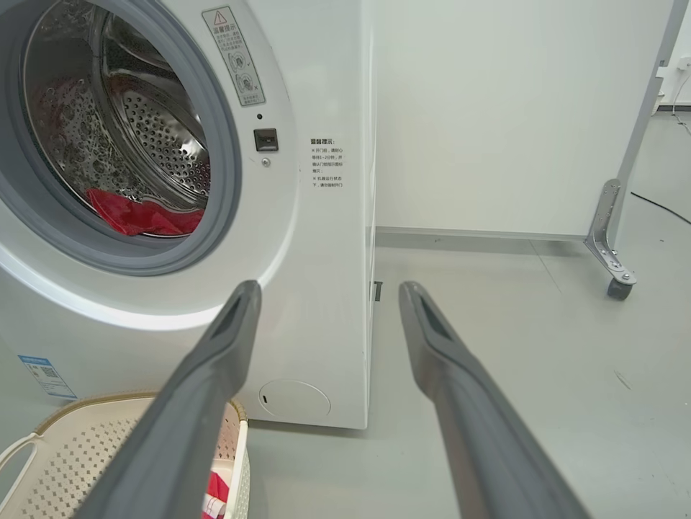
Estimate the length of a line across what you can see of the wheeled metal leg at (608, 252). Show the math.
Real size ≈ 24.2 cm
Opposite edges: (599, 196), (616, 298)
Size in pixels = √((616 − 599)² + (298 − 196)²) = 103 px
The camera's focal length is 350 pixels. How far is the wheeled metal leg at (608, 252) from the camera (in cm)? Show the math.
Depth = focal length × real size ÷ size in pixels = 350 × 24.2 ÷ 103 = 82.2 cm
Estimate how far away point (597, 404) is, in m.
0.559
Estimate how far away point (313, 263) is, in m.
0.376
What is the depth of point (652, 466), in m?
0.467
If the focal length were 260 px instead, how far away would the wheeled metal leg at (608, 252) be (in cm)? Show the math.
Depth = focal length × real size ÷ size in pixels = 260 × 24.2 ÷ 103 = 61.1 cm
